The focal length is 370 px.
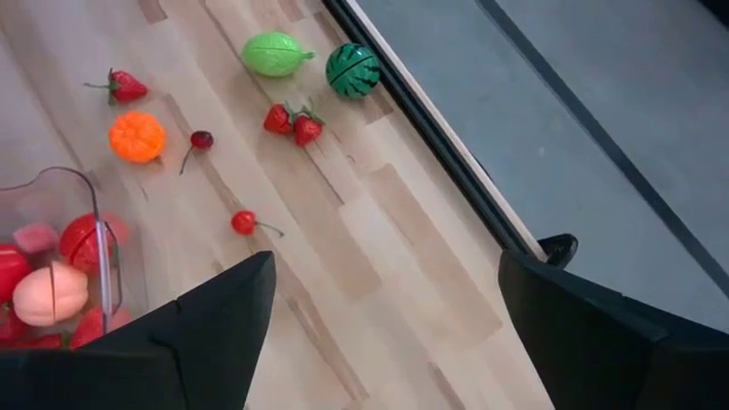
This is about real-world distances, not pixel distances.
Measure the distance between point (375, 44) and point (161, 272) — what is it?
361mm

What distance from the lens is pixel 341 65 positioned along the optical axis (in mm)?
411

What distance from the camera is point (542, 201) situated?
58.50 inches

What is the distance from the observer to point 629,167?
160.2 centimetres

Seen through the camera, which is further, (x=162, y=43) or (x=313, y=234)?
(x=162, y=43)

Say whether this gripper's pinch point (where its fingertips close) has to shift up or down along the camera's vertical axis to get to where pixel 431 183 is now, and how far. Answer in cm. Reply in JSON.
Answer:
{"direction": "up", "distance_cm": 4.3}

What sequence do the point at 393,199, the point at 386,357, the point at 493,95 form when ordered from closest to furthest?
1. the point at 386,357
2. the point at 393,199
3. the point at 493,95

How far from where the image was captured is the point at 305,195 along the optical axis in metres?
0.418

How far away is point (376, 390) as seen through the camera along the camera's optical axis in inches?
14.65

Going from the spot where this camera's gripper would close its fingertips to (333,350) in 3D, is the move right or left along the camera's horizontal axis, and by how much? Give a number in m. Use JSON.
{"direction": "left", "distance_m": 0.041}

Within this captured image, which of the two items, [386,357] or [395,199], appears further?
[395,199]

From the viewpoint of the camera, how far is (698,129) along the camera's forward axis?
1.724 meters

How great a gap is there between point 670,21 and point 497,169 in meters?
1.385

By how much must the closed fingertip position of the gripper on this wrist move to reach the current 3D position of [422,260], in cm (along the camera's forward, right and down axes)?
(30.8, 5.6, 4.4)

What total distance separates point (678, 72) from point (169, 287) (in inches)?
93.65

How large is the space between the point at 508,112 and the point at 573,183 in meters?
0.402

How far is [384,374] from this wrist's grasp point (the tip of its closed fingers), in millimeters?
310

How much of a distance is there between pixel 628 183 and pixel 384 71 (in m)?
1.576

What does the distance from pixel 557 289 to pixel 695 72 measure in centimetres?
246.7

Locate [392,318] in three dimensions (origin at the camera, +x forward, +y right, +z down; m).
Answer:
(0.394, 0.031, 0.121)

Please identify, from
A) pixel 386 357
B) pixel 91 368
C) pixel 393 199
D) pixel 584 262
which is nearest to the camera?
pixel 91 368

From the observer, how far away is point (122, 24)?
447 millimetres

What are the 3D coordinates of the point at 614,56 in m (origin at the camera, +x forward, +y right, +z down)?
(1.777, 1.216, -0.714)

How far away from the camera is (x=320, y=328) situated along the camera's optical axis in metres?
0.381

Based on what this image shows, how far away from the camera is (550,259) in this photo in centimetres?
41.8

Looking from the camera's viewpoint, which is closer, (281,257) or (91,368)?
(91,368)

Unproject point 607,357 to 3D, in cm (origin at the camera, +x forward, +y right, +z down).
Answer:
(6.8, 4.6, 2.8)
